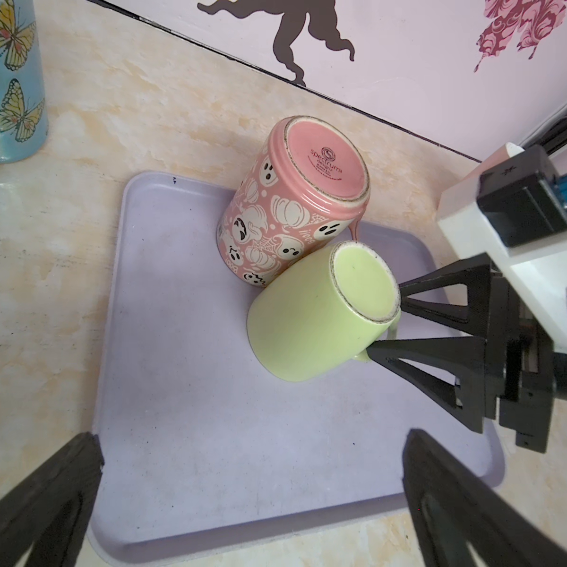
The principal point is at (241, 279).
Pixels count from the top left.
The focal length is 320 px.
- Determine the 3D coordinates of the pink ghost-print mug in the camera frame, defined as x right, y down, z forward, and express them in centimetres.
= (3.5, -4.6, 20.5)
